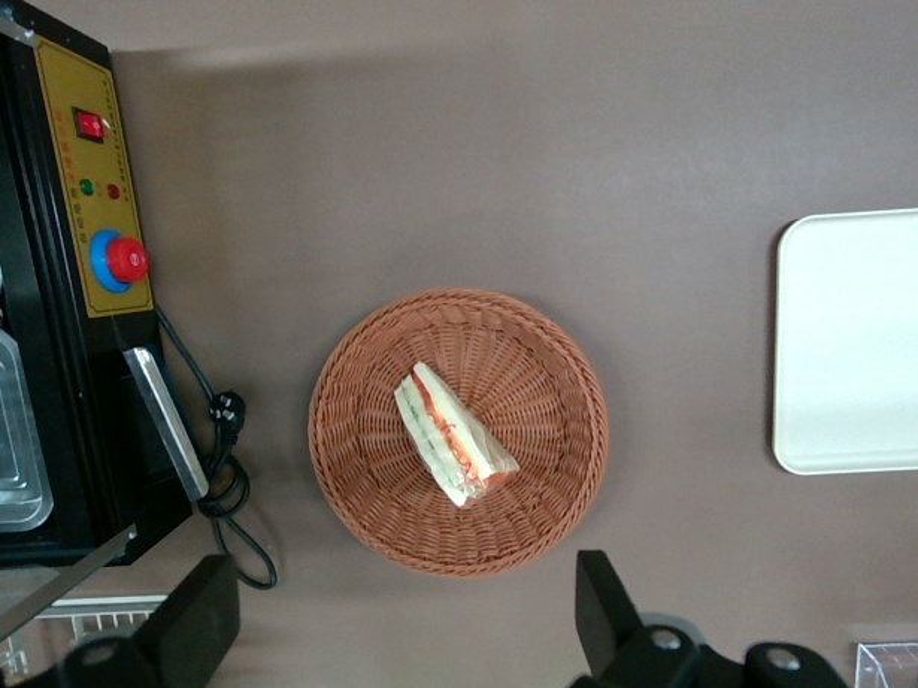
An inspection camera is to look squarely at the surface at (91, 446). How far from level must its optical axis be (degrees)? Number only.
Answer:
31
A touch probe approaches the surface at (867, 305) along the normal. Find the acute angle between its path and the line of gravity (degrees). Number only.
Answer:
0
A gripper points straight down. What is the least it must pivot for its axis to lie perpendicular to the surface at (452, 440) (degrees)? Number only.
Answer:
42
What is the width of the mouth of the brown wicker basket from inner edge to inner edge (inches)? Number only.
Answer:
11
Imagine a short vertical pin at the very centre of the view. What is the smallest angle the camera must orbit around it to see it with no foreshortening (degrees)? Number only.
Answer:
80
